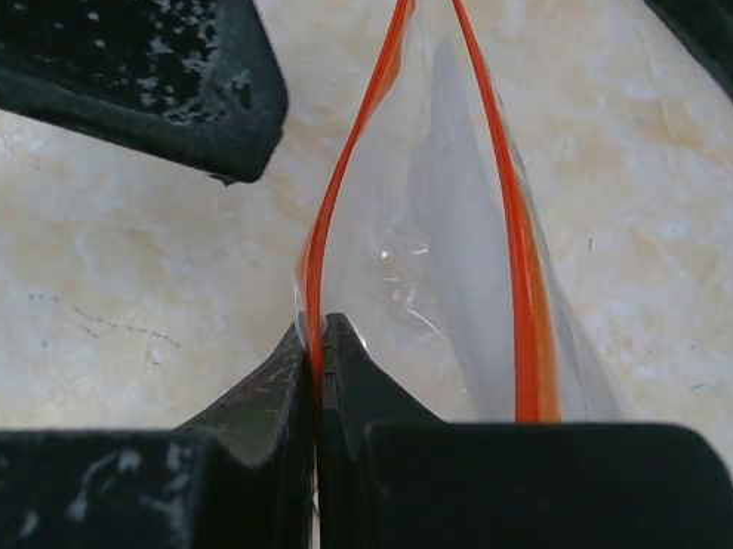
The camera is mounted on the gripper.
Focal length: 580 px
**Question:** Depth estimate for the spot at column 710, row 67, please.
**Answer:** approximately 0.352 m

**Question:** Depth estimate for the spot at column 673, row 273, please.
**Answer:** approximately 0.335 m

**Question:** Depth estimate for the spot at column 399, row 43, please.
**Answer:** approximately 0.305 m

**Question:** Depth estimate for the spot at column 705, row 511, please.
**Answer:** approximately 0.033 m

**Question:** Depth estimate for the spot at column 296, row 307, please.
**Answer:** approximately 0.276 m

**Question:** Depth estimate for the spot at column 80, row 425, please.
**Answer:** approximately 0.247 m

